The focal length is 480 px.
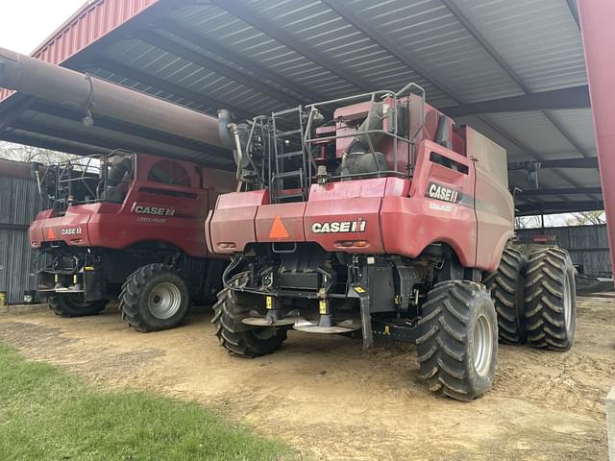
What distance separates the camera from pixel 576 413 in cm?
425

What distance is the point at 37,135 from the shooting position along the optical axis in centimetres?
1323

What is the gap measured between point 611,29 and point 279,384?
4.30 meters

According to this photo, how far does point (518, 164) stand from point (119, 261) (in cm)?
810

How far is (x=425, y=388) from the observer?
4.96m

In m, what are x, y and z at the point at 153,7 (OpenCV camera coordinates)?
(-2.25, -3.26, 6.95)

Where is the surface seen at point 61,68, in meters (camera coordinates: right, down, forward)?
(-3.33, -2.20, 6.47)

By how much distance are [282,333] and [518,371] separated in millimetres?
3029

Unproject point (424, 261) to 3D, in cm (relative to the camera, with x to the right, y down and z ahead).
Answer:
(128, 34, 523)

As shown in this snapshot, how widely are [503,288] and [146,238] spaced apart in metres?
6.66

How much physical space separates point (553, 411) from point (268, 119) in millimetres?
4263

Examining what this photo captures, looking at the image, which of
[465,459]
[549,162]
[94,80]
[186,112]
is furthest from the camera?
[549,162]

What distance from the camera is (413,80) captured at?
9.91m

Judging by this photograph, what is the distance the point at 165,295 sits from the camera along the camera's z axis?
30.4 ft

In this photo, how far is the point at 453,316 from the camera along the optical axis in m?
4.57

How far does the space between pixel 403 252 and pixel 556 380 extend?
8.26 feet

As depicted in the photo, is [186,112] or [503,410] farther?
[186,112]

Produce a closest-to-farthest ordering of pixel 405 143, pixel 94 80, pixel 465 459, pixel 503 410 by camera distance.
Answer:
pixel 465 459, pixel 503 410, pixel 405 143, pixel 94 80

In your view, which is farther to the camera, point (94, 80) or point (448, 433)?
point (94, 80)

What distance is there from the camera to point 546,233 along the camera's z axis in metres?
28.6

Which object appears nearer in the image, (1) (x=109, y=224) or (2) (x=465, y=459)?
(2) (x=465, y=459)

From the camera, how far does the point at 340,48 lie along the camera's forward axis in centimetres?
861

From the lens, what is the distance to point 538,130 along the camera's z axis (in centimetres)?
1287
